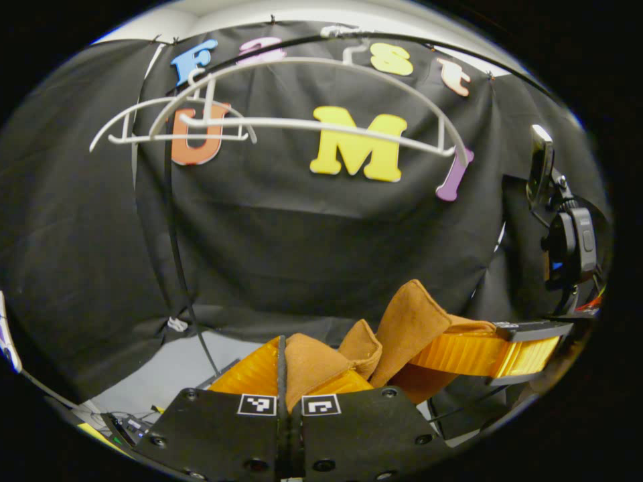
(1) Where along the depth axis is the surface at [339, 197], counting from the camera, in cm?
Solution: 72.8 cm
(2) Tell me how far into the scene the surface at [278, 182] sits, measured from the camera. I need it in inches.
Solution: 28.2 in
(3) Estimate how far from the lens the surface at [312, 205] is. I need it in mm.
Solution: 730 mm
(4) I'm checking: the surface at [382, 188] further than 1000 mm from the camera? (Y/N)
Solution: N
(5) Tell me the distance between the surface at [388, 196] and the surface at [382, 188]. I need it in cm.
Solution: 3.7 cm
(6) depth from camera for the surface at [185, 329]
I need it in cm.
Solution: 82.0 cm
